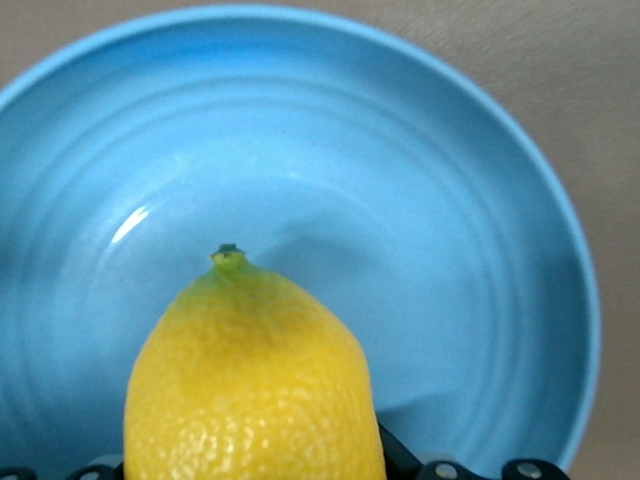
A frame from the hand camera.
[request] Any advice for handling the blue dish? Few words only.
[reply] Keep it level, don't drop it.
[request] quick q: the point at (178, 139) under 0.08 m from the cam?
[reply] no
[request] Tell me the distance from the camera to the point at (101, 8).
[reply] 0.132 m
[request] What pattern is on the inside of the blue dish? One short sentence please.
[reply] It has concentric ring ridges running around the inside.
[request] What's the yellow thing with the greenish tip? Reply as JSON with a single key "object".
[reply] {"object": "lemon"}
